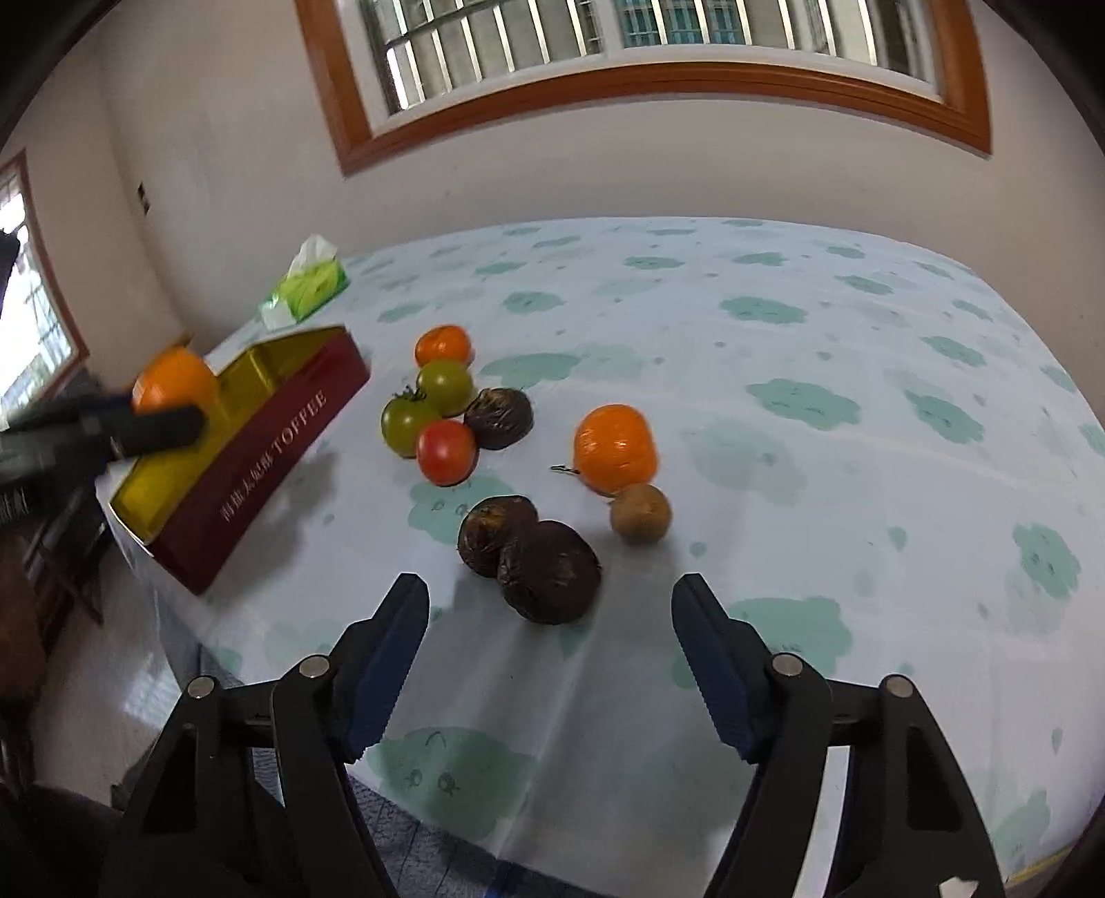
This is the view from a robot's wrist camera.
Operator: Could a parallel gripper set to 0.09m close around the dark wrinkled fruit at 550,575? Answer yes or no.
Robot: Yes
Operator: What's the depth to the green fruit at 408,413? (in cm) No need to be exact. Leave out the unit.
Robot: 23
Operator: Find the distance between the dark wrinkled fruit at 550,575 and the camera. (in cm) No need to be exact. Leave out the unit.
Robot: 15
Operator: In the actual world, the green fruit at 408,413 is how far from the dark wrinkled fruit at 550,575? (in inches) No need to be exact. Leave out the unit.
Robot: 5
